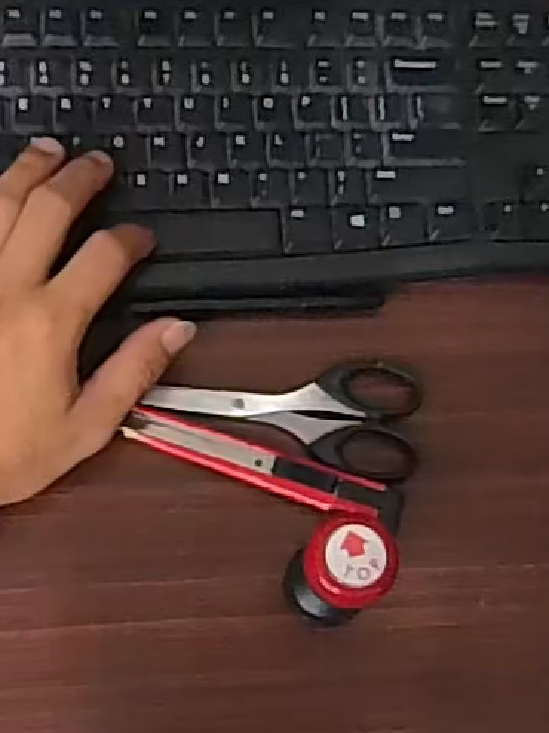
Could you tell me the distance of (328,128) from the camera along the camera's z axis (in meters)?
0.459

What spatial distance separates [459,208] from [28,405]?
8.90 inches

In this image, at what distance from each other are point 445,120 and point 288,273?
11.0 centimetres

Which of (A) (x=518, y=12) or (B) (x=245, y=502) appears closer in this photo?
(B) (x=245, y=502)

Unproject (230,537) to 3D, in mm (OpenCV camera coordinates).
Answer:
(-20, 77, 407)

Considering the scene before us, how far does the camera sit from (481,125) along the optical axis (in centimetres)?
47.0

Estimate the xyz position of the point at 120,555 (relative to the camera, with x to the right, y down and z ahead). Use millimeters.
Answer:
(-68, 84, 399)

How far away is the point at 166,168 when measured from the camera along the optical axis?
1.467 ft

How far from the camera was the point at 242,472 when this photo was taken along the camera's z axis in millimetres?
413

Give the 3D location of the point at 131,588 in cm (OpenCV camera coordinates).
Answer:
(-6.3, 9.8, 39.7)

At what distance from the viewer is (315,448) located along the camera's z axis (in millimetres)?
423

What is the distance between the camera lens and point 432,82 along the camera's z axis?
1.556 ft

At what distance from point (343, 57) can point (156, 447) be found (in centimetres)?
21.4

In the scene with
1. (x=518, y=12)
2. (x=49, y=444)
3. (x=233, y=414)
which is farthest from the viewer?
(x=518, y=12)

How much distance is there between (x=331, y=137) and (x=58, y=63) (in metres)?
0.134

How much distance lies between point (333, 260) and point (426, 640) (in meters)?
0.183

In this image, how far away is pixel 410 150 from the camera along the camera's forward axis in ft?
1.511

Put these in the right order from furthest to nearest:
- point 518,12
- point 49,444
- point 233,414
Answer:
point 518,12 > point 233,414 > point 49,444

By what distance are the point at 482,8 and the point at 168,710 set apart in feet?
1.233

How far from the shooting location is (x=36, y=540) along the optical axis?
0.396 metres

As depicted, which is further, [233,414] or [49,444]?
[233,414]

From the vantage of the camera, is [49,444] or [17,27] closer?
[49,444]

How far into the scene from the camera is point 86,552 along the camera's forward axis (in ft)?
1.303
